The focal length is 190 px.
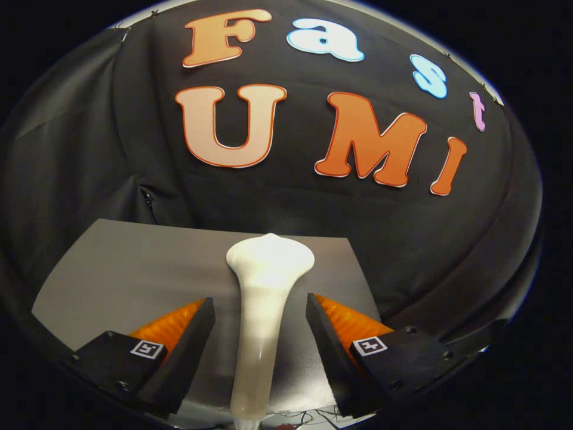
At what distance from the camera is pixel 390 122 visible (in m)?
0.53

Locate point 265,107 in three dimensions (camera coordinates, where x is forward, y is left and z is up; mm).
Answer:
(536, 55, 404)

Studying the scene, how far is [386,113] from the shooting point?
51.2cm

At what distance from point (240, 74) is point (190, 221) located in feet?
2.43

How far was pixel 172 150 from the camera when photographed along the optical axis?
615mm

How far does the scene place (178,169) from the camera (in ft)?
2.21

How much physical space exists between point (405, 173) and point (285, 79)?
576 millimetres

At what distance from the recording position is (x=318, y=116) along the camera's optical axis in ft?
1.81

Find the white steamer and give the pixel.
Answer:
(265, 317)

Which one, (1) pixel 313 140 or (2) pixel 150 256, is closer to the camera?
(2) pixel 150 256

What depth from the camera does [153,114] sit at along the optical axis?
0.48m

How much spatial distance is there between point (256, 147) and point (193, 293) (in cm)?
57.9

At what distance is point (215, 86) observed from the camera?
46.6 cm

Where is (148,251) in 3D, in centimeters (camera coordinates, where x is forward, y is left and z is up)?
(23.5, 20.9, -6.5)

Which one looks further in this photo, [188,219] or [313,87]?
[188,219]

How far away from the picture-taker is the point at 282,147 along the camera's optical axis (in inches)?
24.88

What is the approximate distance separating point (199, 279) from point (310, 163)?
57.6cm

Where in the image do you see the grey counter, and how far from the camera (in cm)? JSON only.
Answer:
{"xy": [124, 269], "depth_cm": 19.4}

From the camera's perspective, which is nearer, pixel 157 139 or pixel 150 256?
pixel 150 256
